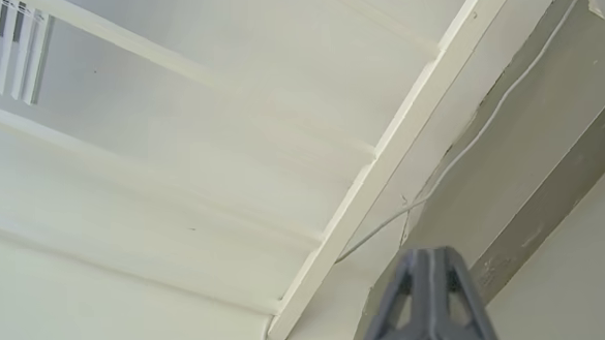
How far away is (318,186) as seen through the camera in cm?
107.9

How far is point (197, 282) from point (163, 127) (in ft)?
0.98

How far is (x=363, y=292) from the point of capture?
3.571 feet

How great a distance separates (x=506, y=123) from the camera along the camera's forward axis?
0.81m

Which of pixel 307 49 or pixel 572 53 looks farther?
pixel 307 49

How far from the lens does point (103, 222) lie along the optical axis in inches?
38.46

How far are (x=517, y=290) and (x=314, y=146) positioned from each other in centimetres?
51.9

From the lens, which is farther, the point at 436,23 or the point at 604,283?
the point at 436,23

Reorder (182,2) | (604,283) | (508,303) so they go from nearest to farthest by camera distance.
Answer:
(604,283), (508,303), (182,2)

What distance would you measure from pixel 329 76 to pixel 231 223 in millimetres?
345

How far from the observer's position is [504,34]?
0.88 meters

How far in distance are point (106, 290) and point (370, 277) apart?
1.678 ft

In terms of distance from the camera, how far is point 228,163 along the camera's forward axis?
1054mm

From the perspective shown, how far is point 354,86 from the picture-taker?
99.7 cm

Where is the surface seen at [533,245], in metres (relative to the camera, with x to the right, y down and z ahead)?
(0.346, 0.112, 0.704)

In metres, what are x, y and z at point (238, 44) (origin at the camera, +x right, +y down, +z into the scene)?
(-0.108, -0.223, 0.974)

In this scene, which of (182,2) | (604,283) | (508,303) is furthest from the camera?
(182,2)

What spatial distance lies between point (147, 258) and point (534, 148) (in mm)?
695

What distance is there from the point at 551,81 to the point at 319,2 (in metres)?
0.42

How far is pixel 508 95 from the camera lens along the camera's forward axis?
2.781ft

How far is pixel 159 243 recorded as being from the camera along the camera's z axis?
0.99 metres

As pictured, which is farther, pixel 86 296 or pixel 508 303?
pixel 86 296

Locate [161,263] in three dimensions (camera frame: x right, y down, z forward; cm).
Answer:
(-24.8, 17.0, 96.7)
